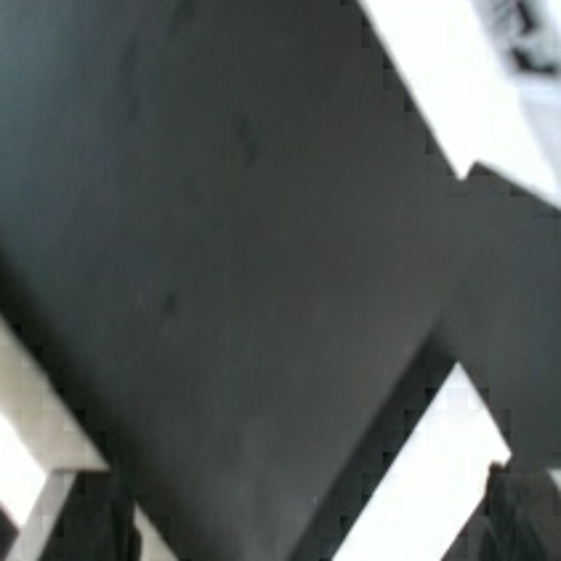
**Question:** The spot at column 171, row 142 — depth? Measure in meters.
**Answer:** It's 0.199 meters away.

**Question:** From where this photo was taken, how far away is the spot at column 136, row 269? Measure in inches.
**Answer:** Approximately 8.2 inches.

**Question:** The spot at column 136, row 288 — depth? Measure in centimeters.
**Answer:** It's about 21.0 centimeters away.

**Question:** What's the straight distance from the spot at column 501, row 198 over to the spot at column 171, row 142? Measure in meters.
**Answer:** Around 0.163 meters, point to point.

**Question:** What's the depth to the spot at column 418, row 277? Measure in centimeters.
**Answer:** 21.6 centimeters or so.

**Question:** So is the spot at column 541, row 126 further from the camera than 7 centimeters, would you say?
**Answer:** yes

